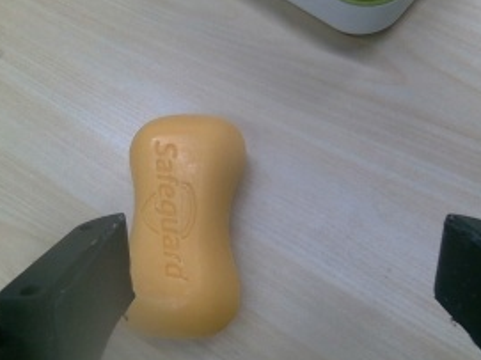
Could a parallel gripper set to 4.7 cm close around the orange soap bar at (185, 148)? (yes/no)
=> yes
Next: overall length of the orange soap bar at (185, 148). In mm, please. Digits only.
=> 88
